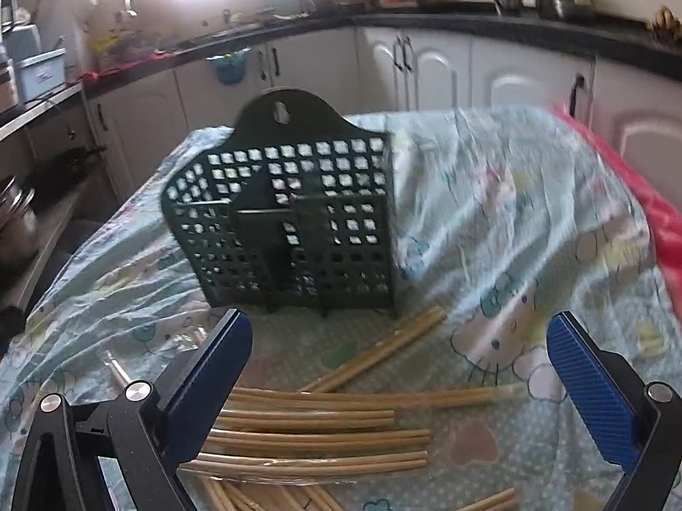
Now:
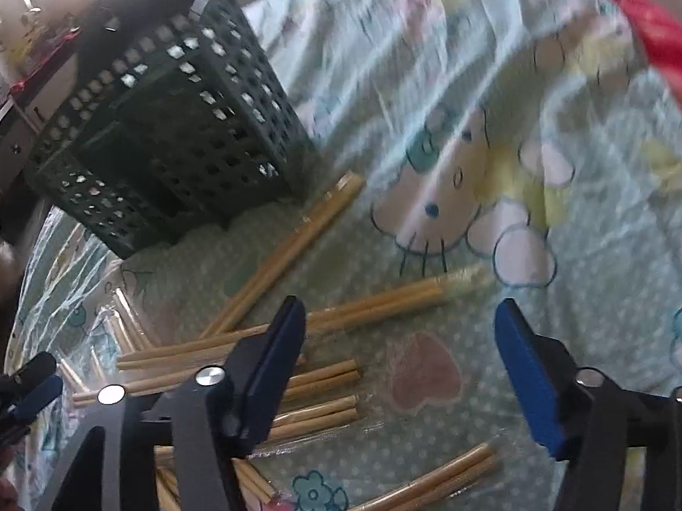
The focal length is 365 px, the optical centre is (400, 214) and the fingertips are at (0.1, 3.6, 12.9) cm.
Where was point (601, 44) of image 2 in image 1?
[625, 244]
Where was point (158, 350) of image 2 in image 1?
[258, 391]
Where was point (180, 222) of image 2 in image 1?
[284, 297]
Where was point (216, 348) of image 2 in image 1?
[316, 401]
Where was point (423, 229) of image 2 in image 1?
[488, 355]
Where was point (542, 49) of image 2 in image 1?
[583, 243]
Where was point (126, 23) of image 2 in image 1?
[292, 123]
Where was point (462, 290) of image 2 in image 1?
[506, 397]
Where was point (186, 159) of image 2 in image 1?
[324, 258]
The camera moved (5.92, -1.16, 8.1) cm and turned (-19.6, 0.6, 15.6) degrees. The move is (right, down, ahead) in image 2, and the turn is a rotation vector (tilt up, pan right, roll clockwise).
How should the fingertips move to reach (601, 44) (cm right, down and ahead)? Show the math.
Same point in image 1: (625, 244)
Lens distortion: too large to triangulate
Estimated depth ≈ 21.4 cm
Right of the camera ≈ 14.6 cm
Down from the camera ≈ -12.4 cm
From the fingertips = (right, down, depth) - fingertips = (14.6, -12.4, 21.4) - (0.1, 3.6, 12.9) = (14.5, -16.0, 8.5) cm
Between the fingers? no
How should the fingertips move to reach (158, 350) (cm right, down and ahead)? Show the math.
Same point in image 1: (258, 391)
Lens distortion: too large to triangulate
Estimated depth ≈ 16.1 cm
Right of the camera ≈ -13.6 cm
Down from the camera ≈ 7.6 cm
From the fingertips = (right, down, depth) - fingertips = (-13.6, 7.6, 16.1) - (0.1, 3.6, 12.9) = (-13.7, 4.0, 3.2) cm
Between the fingers? no
